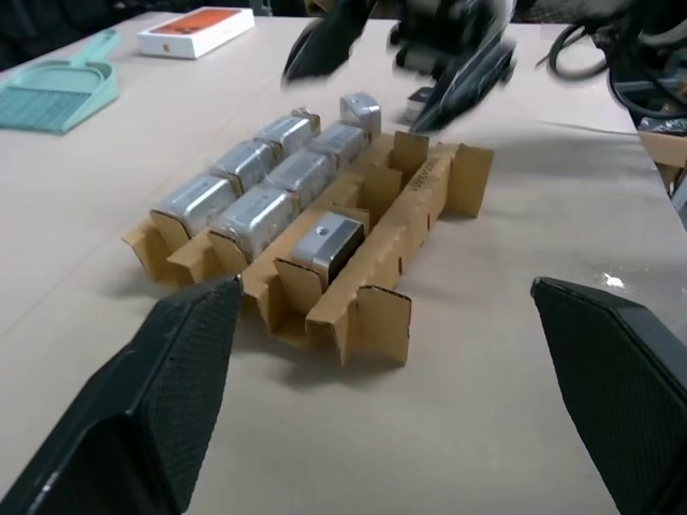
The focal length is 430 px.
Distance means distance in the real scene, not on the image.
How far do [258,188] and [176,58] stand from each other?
49.1cm

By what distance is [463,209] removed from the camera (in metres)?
0.298

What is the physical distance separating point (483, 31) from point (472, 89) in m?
0.030

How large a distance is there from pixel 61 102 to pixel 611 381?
606 mm

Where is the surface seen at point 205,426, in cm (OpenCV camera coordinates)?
(-2.6, 3.1, 7.7)

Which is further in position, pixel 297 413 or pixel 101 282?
pixel 101 282

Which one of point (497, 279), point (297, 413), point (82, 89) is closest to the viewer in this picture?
point (297, 413)

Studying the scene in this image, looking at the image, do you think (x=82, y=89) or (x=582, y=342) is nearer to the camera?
(x=582, y=342)

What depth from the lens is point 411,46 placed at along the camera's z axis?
0.751 ft

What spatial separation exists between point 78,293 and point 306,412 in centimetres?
17.4

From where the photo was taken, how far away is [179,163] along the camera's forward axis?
38.3 cm

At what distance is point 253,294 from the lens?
209mm

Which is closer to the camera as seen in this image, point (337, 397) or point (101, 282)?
point (337, 397)

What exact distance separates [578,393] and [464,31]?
187 mm

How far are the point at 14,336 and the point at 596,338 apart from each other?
0.293 m

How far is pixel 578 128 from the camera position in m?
0.383

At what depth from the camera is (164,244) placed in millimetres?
256

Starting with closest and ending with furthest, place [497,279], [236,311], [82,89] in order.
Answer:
[236,311] → [497,279] → [82,89]

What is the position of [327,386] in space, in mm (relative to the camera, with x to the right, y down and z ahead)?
(-8, 62, 201)

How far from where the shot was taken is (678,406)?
57 millimetres

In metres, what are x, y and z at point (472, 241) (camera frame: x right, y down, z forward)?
(0.084, -0.011, 0.274)

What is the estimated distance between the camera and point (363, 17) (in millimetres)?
219

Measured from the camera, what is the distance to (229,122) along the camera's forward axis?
0.437m
